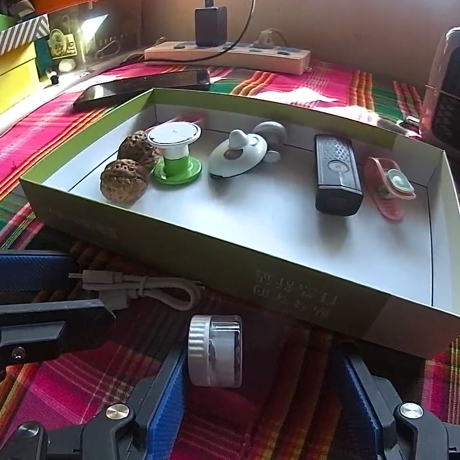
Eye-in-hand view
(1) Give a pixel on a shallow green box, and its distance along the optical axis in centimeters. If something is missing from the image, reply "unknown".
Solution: 263,279, 12cm
